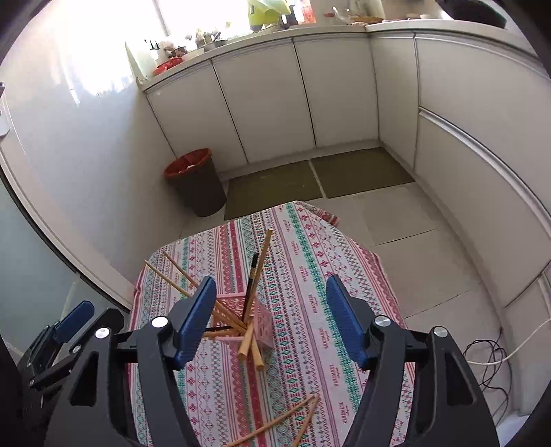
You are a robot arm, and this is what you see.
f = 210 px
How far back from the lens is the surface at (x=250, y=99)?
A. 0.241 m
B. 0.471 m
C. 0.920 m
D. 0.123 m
C. 0.920 m
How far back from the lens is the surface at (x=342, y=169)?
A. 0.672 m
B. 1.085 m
B. 1.085 m
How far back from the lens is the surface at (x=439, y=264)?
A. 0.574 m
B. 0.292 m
A. 0.574 m
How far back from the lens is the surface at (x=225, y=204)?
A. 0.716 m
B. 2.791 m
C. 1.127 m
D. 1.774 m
C. 1.127 m
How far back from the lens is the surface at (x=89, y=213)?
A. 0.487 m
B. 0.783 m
A. 0.487 m
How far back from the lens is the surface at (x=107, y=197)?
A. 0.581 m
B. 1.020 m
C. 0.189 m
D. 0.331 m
A. 0.581 m
